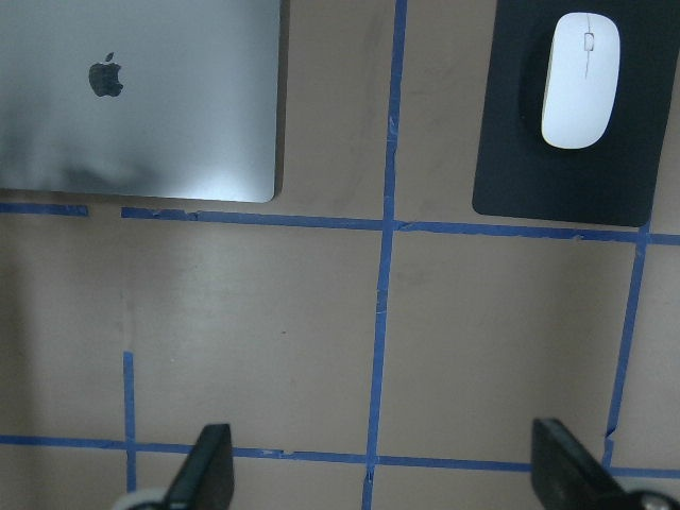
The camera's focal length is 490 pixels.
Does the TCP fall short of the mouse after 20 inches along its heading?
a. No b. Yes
a. No
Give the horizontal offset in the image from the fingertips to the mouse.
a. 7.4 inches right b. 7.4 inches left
a. 7.4 inches right
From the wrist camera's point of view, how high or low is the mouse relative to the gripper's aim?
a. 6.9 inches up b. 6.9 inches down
a. 6.9 inches up
